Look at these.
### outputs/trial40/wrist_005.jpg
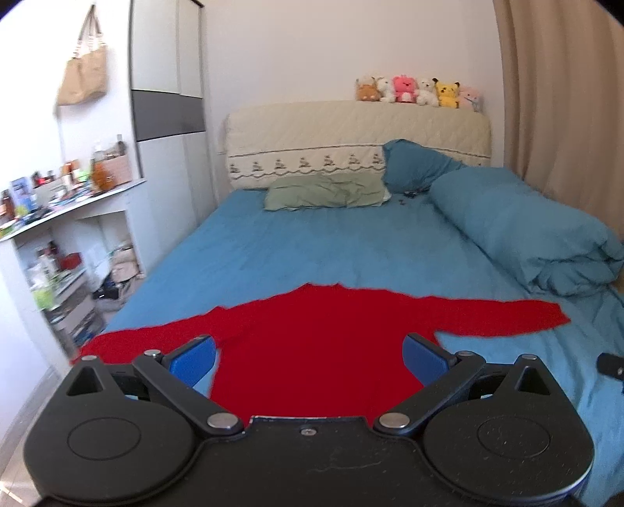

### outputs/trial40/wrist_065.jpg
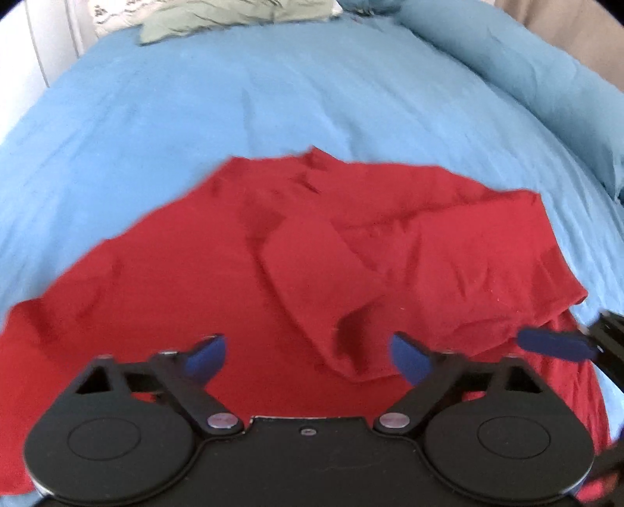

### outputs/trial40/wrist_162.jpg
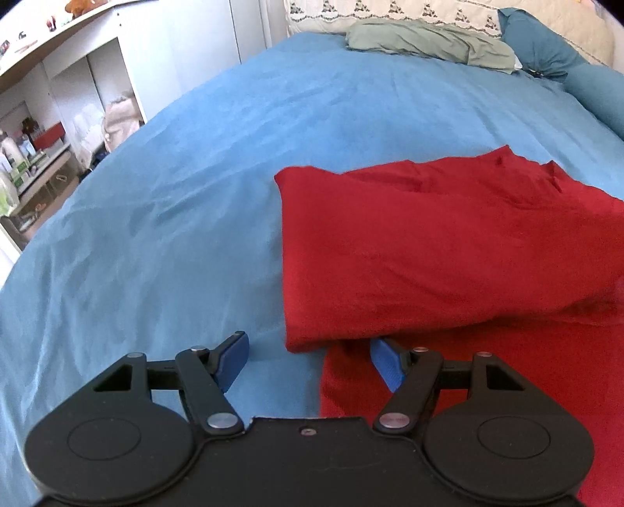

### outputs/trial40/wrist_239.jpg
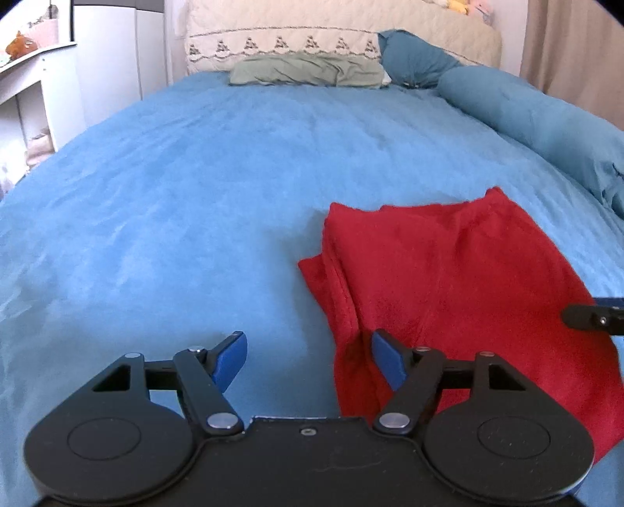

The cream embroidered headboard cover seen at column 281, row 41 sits 1134 millimeters from the camera.
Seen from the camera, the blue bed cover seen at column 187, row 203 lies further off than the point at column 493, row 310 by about 112 millimeters.
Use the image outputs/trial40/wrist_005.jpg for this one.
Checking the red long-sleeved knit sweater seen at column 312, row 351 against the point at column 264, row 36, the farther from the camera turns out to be the point at column 264, row 36.
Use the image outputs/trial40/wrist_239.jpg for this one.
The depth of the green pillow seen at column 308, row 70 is 950 millimeters.
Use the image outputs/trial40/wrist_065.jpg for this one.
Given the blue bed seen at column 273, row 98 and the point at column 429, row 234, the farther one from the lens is the blue bed seen at column 273, row 98.
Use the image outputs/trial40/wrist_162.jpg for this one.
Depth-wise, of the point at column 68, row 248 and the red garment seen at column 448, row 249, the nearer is the red garment seen at column 448, row 249.
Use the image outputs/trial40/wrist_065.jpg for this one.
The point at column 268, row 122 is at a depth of 321 millimeters.
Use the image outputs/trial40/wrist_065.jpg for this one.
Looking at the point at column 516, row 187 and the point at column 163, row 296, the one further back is the point at column 516, row 187.
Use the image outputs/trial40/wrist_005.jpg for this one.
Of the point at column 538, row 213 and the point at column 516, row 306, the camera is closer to the point at column 516, row 306.
